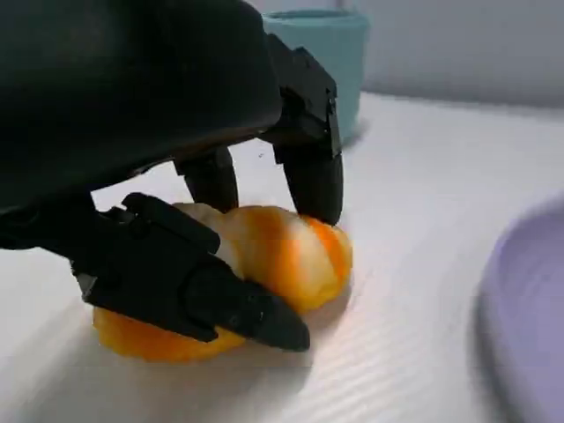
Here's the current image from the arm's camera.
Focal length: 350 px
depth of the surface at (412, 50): 0.362m
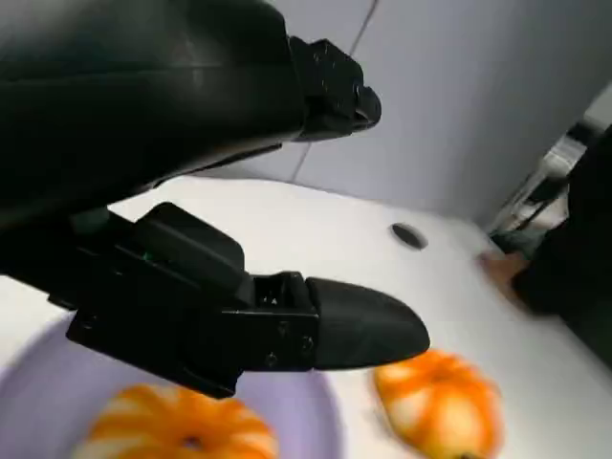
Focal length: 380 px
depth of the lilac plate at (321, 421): 0.242m
